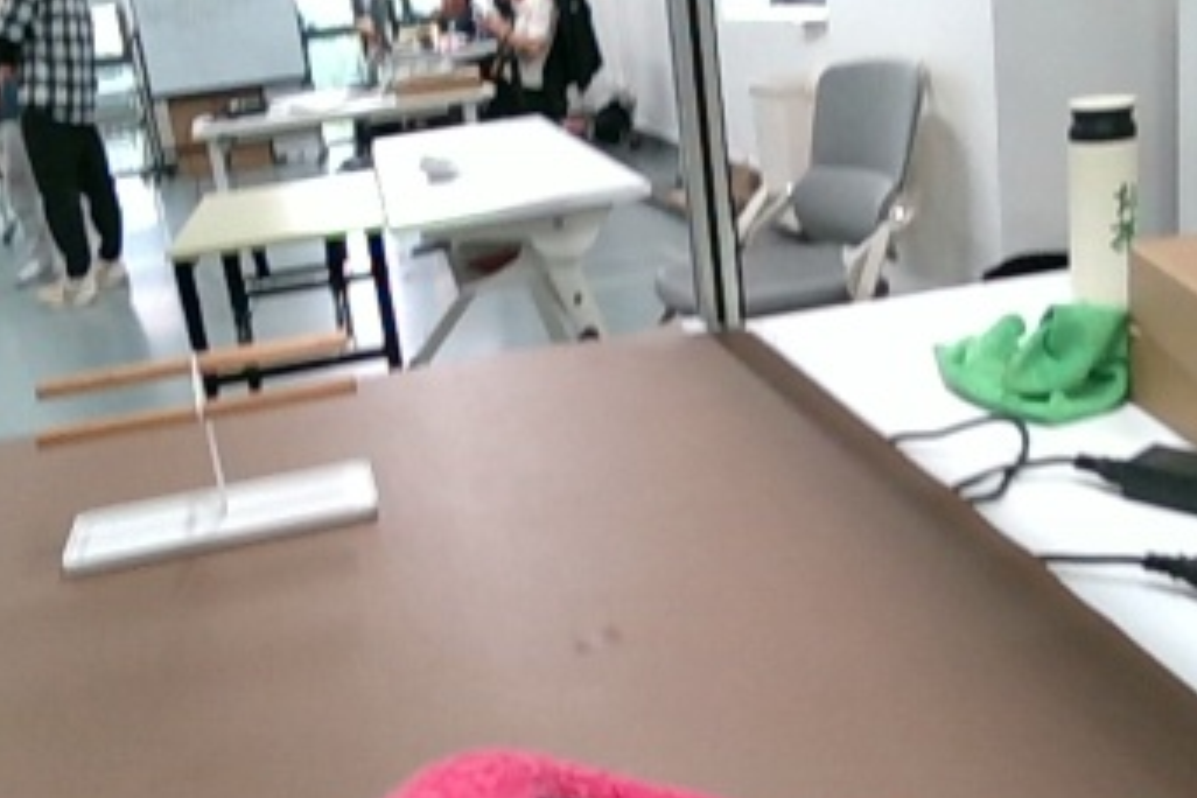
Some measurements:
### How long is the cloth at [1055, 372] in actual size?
6.1 inches

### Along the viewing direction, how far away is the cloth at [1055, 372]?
42.9 inches

